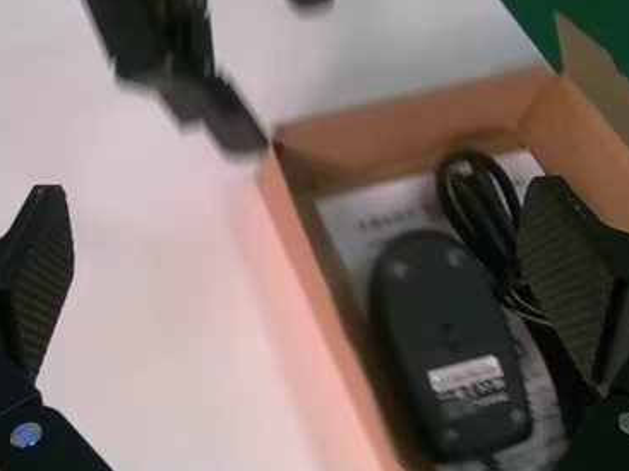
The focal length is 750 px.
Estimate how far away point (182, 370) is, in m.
0.357
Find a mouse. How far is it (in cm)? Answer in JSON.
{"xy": [443, 339], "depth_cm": 37.4}
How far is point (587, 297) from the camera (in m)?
0.125
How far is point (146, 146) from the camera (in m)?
0.424
